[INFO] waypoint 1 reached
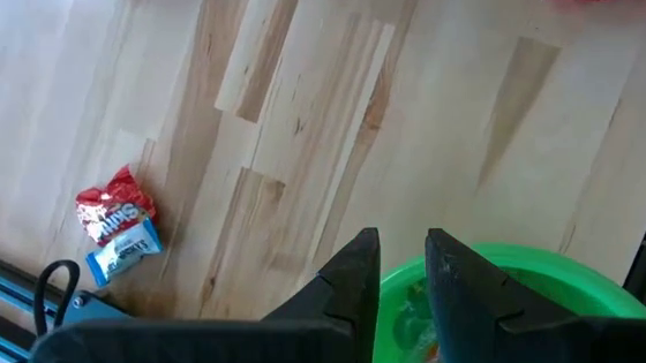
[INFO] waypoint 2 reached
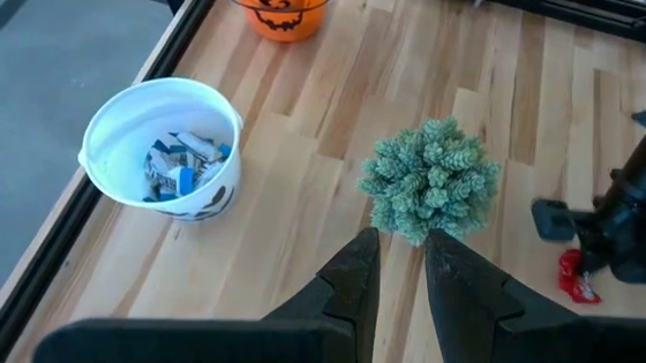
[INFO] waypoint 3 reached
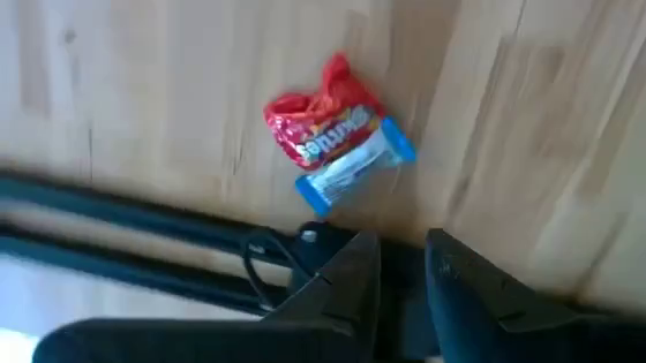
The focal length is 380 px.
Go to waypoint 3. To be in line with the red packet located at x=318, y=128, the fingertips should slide 4.7 centimetres to the left.
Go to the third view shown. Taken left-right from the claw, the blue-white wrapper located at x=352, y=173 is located 2.4 centimetres to the left.
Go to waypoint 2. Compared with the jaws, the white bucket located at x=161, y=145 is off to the left.
